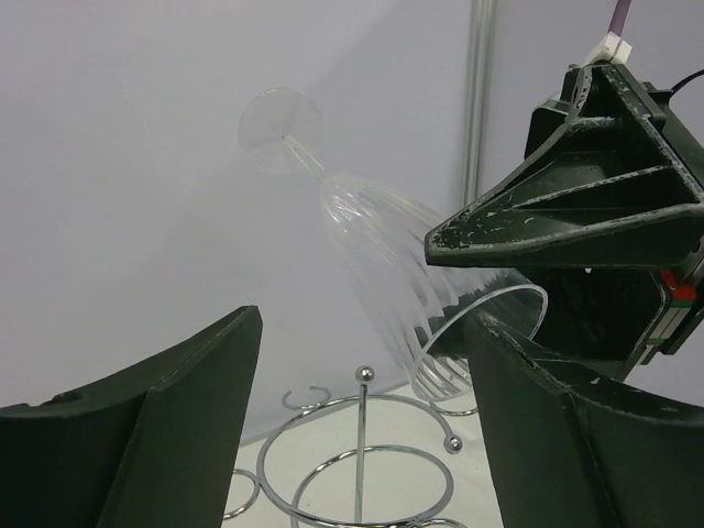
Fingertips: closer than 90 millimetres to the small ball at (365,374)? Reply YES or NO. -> NO
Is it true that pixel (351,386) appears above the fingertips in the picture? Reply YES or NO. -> NO
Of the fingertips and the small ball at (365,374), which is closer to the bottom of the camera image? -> the small ball at (365,374)
